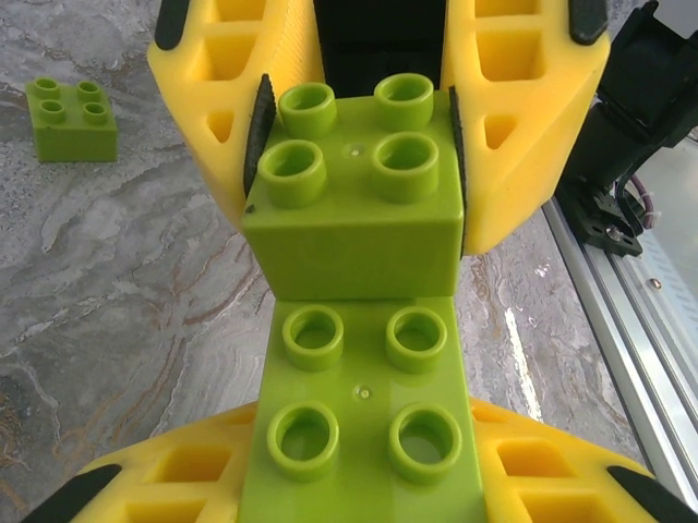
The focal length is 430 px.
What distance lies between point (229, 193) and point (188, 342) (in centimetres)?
11.6

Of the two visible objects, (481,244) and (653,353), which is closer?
(481,244)

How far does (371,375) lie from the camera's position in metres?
0.066

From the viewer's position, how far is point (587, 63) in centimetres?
6.7

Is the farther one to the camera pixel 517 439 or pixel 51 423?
pixel 51 423

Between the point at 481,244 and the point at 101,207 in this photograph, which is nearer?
the point at 481,244

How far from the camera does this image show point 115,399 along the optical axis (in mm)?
143

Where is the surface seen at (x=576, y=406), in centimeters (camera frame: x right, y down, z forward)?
(12.0, 7.8, 22.9)

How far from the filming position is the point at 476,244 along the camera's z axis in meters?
0.070

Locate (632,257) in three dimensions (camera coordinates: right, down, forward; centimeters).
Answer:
(24.3, -0.4, 37.0)

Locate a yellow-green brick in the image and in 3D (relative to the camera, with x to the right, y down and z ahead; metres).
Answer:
[365,403], at (0.002, 0.021, 0.063)

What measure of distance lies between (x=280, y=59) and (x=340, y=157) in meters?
0.026

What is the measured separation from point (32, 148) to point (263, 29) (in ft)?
0.571

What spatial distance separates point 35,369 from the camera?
139mm

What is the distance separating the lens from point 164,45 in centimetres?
7.8

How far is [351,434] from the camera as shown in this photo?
0.195ft

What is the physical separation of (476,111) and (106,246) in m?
0.166

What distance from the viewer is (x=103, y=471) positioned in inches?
2.40
